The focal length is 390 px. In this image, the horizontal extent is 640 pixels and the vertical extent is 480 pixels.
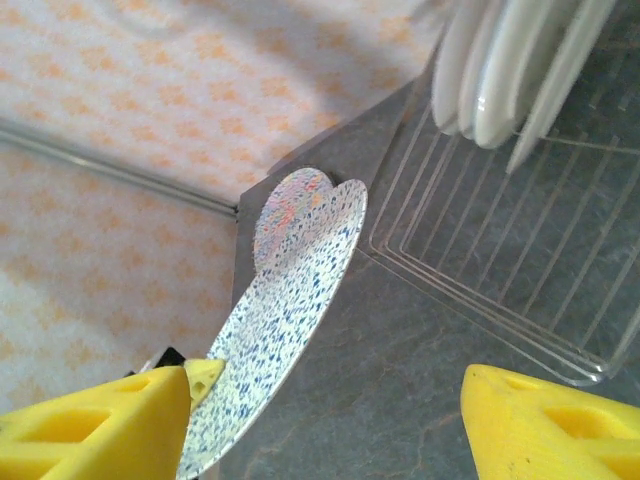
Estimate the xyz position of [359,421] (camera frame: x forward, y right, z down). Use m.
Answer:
(0.558, 0.051, 0.265)

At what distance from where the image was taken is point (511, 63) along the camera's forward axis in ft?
1.066

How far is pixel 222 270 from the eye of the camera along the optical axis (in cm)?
101.0

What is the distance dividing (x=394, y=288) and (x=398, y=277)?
0.017 m

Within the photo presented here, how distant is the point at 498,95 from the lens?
0.343m

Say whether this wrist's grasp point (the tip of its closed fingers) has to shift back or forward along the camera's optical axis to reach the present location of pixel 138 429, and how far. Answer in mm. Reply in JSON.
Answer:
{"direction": "back", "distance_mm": 24}

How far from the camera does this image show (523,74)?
342 millimetres

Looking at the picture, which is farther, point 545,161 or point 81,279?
point 81,279

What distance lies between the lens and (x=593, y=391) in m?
0.368

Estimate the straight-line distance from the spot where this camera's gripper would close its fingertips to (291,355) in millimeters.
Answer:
130

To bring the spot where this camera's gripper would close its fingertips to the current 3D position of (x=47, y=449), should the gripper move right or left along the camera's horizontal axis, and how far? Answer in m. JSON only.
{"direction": "left", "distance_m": 0.042}

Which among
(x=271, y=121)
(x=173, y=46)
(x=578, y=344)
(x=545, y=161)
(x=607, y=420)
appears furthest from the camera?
(x=271, y=121)

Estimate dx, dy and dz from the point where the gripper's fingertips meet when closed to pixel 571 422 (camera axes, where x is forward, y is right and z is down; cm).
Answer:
(-2.2, 4.5, -0.1)

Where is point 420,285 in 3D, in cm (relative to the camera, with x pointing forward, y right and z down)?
(54.2, 13.4, 6.8)

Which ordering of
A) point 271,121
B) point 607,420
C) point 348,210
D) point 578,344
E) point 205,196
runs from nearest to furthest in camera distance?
1. point 607,420
2. point 348,210
3. point 578,344
4. point 271,121
5. point 205,196

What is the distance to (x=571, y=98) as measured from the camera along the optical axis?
1.482 feet

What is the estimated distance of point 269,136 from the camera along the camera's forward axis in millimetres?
804

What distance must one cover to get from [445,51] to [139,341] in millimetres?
785

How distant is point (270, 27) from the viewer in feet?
1.870

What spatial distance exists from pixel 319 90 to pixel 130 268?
1.823ft

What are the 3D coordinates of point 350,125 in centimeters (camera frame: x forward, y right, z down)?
(75.2, 5.1, -21.4)

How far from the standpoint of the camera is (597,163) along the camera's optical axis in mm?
415

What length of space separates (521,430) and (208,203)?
1.012 m

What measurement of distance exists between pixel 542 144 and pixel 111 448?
0.520 m

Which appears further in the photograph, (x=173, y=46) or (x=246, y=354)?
(x=173, y=46)

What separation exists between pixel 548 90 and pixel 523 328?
0.864ft

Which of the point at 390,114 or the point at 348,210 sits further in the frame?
the point at 390,114
